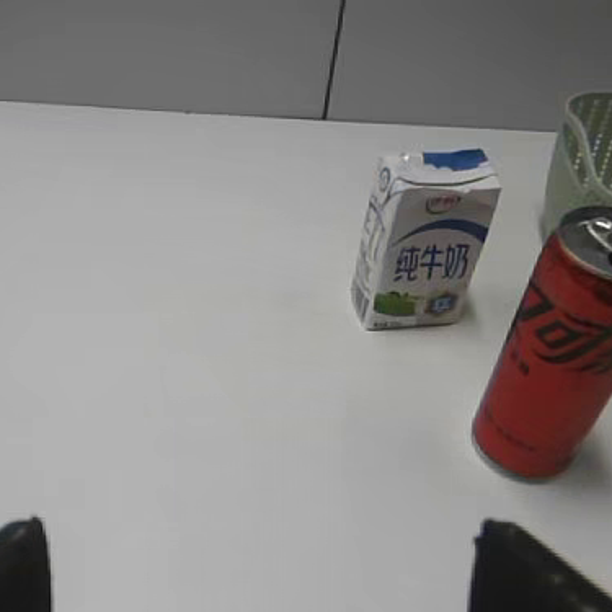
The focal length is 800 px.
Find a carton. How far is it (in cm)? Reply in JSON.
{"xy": [425, 239], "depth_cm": 45.4}
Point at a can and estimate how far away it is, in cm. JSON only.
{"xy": [570, 346], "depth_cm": 36.0}
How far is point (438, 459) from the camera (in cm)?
43.0
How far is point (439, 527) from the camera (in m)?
0.399
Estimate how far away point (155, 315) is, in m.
0.496
